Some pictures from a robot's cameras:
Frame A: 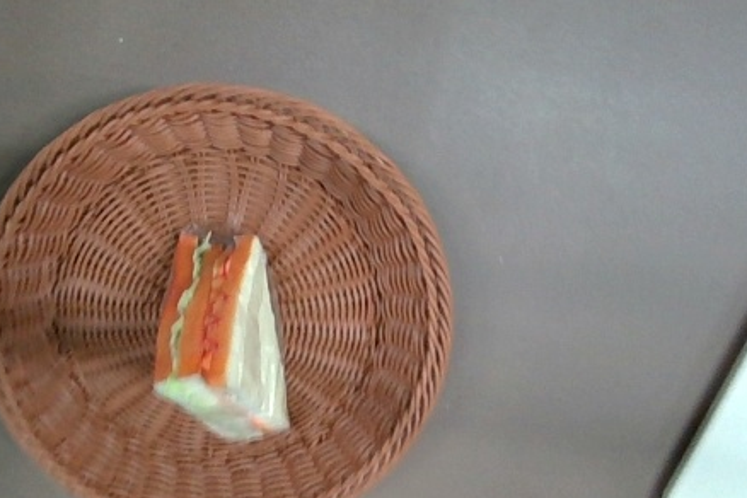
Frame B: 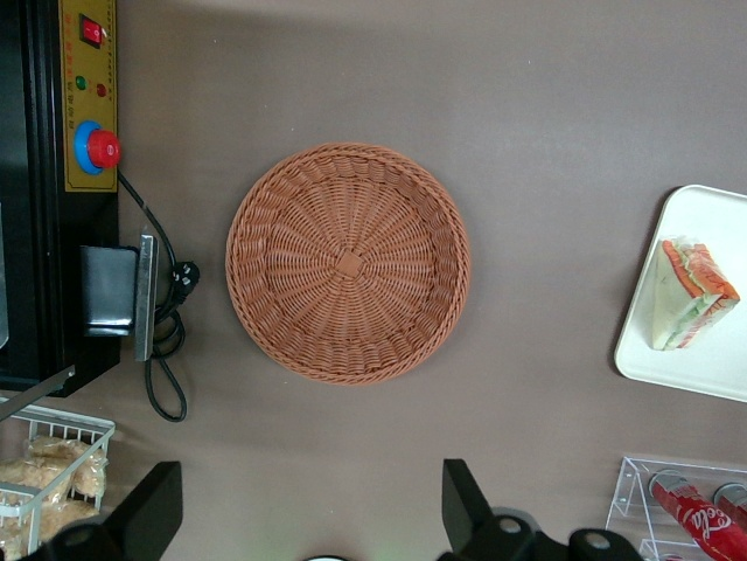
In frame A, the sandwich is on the left.
